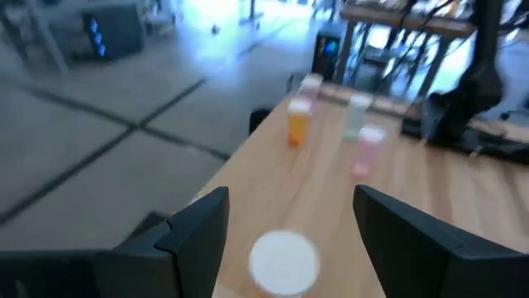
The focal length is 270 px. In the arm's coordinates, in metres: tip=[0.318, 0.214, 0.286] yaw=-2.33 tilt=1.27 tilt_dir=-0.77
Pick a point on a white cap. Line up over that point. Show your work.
White cap: at (283, 264)
Going straight down, the gripper lands: below the image
Offset right in the image ~ 0.008 m
Offset up in the image ~ 0.051 m
Image right, in the arm's axes = (cos(yaw), sin(yaw)) = (cos(-2.33), sin(-2.33)) = (-0.688, -0.725)
Image up, in the arm's axes = (-sin(yaw), cos(yaw)) = (0.725, -0.688)
Move = offset right * image right + offset up * image up = 0.008 * (-0.688, -0.725) + 0.051 * (0.725, -0.688) = (0.031, -0.041) m
New position = tip + move = (0.318, 0.214) + (0.031, -0.041) = (0.349, 0.173) m
Length of the move = sqrt(0.031**2 + (-0.041)**2) = 0.051 m
Lined up to begin with (within 0.02 m)? 0.051 >= 0.02, so no
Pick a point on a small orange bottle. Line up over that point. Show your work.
Small orange bottle: at (300, 104)
Going straight down, the gripper lands: below the image
Offset right in the image ~ 0.033 m
Offset up in the image ~ 0.233 m
Image right, in the arm's axes = (cos(yaw), sin(yaw)) = (cos(-2.33), sin(-2.33)) = (-0.688, -0.725)
Image up, in the arm's axes = (-sin(yaw), cos(yaw)) = (0.725, -0.688)
Move = offset right * image right + offset up * image up = 0.033 * (-0.688, -0.725) + 0.233 * (0.725, -0.688) = (0.146, -0.184) m
New position = tip + move = (0.318, 0.214) + (0.146, -0.184) = (0.464, 0.030) m
Length of the move = sqrt(0.146**2 + (-0.184)**2) = 0.235 m
Lined up to begin with (within 0.02 m)? 0.235 >= 0.02, so no
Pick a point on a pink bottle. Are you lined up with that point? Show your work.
Pink bottle: at (372, 135)
Going straight down, the gripper lands: below the image
Offset right in the image ~ 0.108 m
Offset up in the image ~ 0.173 m
Image right, in the arm's axes = (cos(yaw), sin(yaw)) = (cos(-2.33), sin(-2.33)) = (-0.688, -0.725)
Image up, in the arm's axes = (-sin(yaw), cos(yaw)) = (0.725, -0.688)
Move = offset right * image right + offset up * image up = 0.108 * (-0.688, -0.725) + 0.173 * (0.725, -0.688) = (0.051, -0.197) m
New position = tip + move = (0.318, 0.214) + (0.051, -0.197) = (0.369, 0.017) m
Length of the move = sqrt(0.051**2 + (-0.197)**2) = 0.203 m
Lined up (within 0.02 m)? 0.203 >= 0.02, so no
